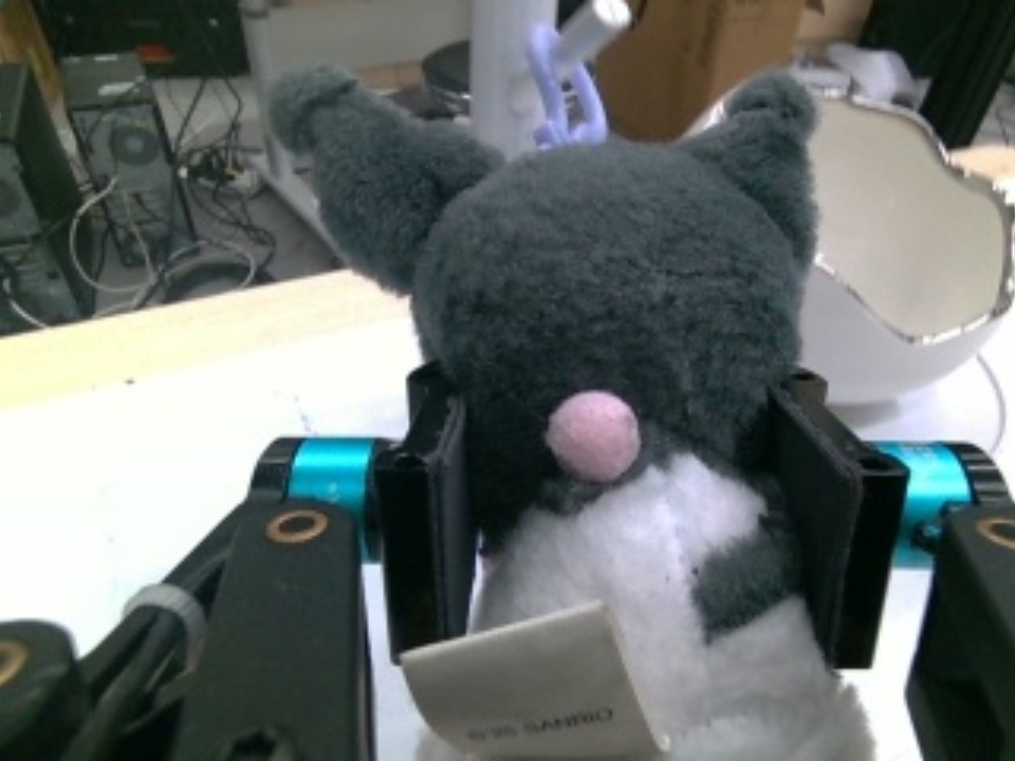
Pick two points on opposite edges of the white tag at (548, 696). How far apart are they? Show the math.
Actual size ≈ 2.0 cm
Edge pixels: (431, 728), (628, 676)
Size in pixels = sqrt((628 - 431)^2 + (728 - 676)^2) = 204 px
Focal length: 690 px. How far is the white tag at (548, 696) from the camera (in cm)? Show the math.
Depth = focal length * actual size / size in pixels = 690 * 2.0 / 204 = 6.8 cm
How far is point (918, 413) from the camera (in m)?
0.275
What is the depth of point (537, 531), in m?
0.084
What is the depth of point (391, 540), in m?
0.076
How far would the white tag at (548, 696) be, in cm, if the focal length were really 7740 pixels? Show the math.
Depth = focal length * actual size / size in pixels = 7740 * 2.0 / 204 = 75.9 cm
